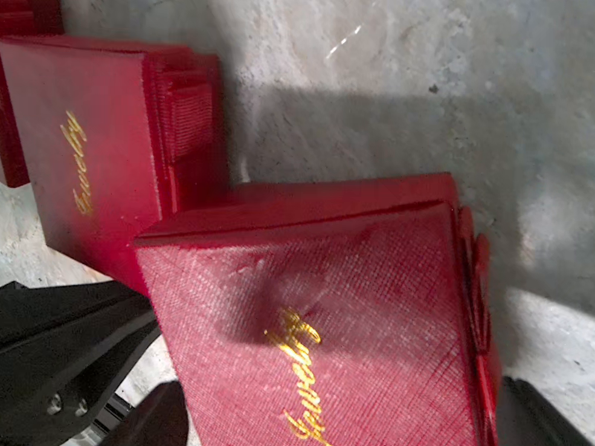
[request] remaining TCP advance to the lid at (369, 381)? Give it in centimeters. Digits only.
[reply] 1.0
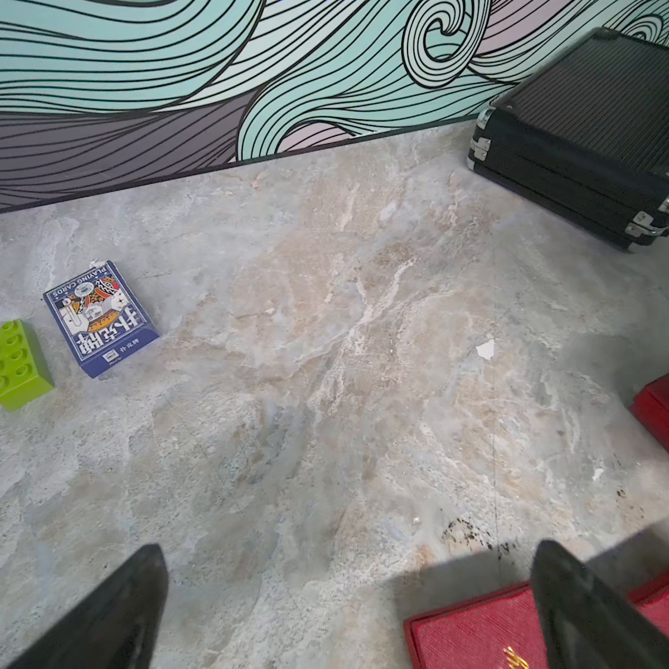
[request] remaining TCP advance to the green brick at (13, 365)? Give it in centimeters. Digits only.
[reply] 18.7
